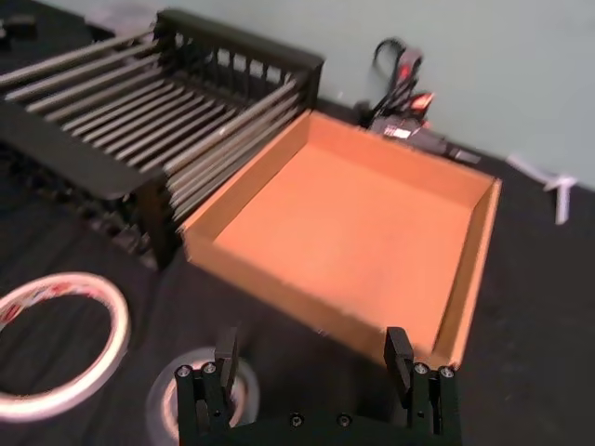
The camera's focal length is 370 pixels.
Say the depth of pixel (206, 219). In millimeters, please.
It's 277 millimeters away.
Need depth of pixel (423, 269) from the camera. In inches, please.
Roughly 12.0 inches.
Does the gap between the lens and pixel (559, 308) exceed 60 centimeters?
No.
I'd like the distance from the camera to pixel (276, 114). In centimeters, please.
About 33.7 centimeters.
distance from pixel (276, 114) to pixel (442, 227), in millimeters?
I'd say 186 millimeters.
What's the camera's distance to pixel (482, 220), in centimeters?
Looks like 30.7 centimeters.
